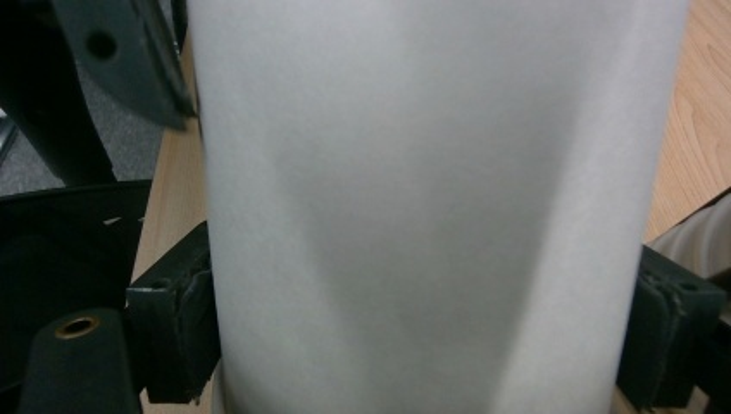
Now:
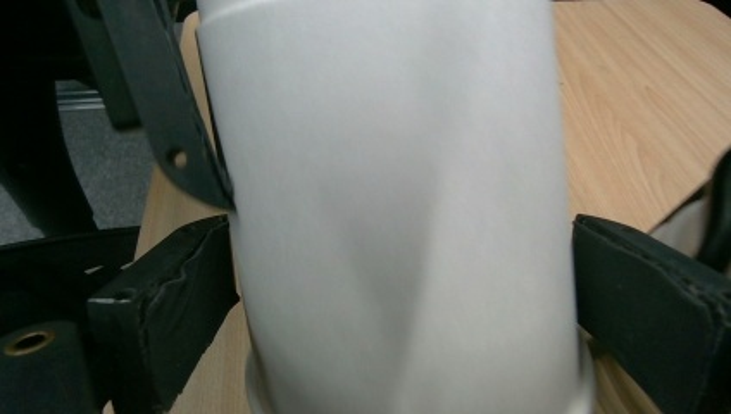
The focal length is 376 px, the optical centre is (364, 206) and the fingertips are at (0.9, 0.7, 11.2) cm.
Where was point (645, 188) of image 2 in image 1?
[697, 157]
